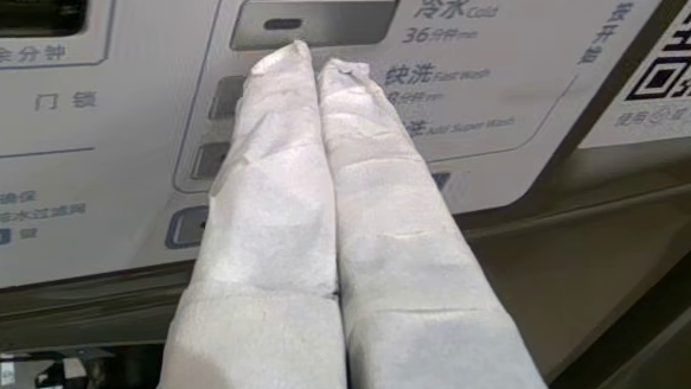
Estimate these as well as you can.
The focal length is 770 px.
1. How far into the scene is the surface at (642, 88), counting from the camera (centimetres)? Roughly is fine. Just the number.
20
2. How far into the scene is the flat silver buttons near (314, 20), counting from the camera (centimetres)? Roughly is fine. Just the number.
12
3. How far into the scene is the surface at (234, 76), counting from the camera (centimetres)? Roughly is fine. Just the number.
12
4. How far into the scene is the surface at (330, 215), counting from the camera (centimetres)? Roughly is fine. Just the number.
10
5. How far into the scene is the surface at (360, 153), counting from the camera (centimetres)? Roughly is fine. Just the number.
11
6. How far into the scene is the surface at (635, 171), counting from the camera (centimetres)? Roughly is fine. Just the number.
23
